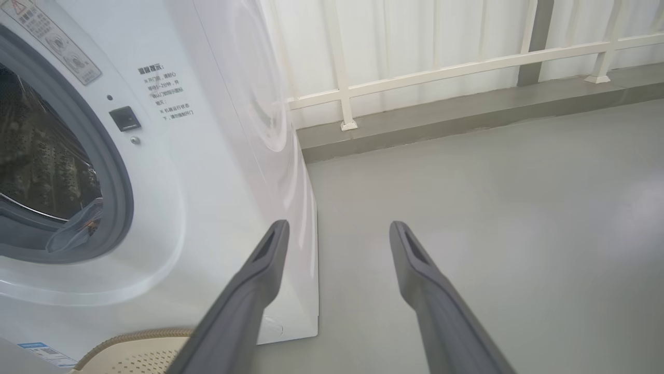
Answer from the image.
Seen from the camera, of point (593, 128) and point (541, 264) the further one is point (593, 128).
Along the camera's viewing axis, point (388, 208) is 78.9 cm out.
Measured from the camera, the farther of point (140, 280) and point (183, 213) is point (140, 280).
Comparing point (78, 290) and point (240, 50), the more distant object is point (78, 290).
